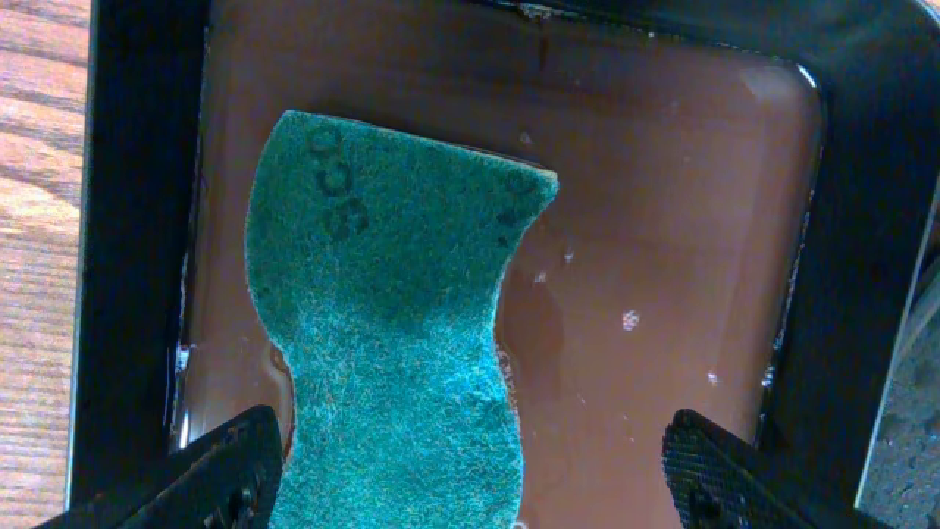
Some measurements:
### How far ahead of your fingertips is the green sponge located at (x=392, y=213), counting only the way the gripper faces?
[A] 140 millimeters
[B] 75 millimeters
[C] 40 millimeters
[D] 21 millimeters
C

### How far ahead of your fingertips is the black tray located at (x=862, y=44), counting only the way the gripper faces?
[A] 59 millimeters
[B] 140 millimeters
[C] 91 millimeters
A

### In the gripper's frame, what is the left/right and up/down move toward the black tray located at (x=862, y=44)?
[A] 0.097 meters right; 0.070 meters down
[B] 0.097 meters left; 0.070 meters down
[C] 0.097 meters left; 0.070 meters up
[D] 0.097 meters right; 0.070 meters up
D

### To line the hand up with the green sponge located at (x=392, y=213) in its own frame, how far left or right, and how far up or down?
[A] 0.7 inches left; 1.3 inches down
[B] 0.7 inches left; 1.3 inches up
B

